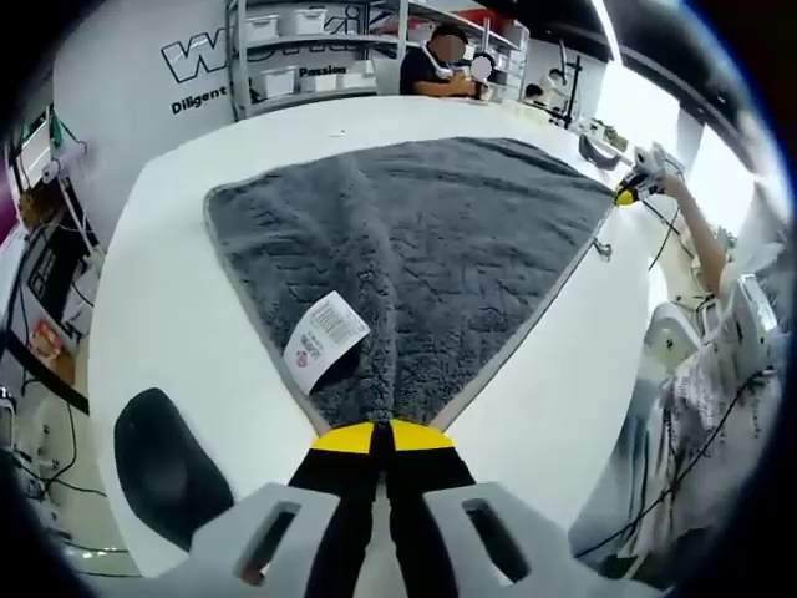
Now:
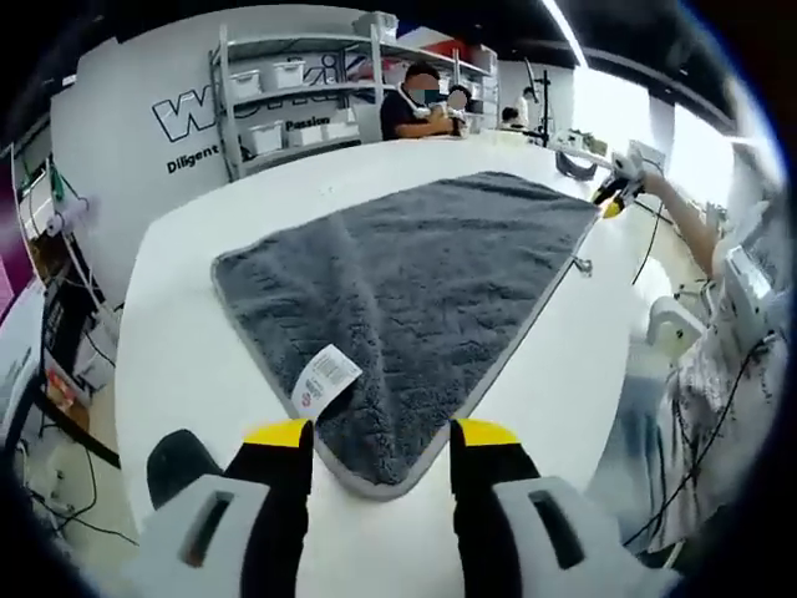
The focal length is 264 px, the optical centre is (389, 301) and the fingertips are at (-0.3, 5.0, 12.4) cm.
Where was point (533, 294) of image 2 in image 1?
[555, 267]
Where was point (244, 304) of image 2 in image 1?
[237, 242]
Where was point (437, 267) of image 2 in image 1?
[457, 220]
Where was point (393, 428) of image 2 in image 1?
[393, 403]
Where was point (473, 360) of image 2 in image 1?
[492, 329]
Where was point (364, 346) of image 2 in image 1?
[372, 299]
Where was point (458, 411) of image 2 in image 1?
[469, 385]
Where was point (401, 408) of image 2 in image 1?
[405, 376]
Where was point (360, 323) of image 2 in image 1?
[369, 269]
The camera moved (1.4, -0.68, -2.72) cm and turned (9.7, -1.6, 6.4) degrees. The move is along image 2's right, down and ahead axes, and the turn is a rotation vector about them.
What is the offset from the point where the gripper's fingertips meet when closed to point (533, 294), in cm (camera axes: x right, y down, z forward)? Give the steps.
Same point in image 1: (555, 267)
Lens distortion: too large to triangulate
Depth by eye ≈ 23.8 cm
Right of the camera ≈ 14.5 cm
Down from the camera ≈ -0.7 cm
Offset = (right, down, depth) - fingertips = (14.5, -0.7, 23.8) - (-0.3, 5.0, 12.4) = (14.8, -5.7, 11.4) cm
Between the fingers? no
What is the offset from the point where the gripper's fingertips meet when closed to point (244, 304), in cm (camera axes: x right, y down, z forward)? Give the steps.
Same point in image 1: (237, 242)
Lens distortion: too large to triangulate
Depth by eye ≈ 23.5 cm
Right of the camera ≈ -14.5 cm
Down from the camera ≈ 0.3 cm
Offset = (right, down, depth) - fingertips = (-14.5, 0.3, 23.5) - (-0.3, 5.0, 12.4) = (-14.2, -4.7, 11.1) cm
Between the fingers? no
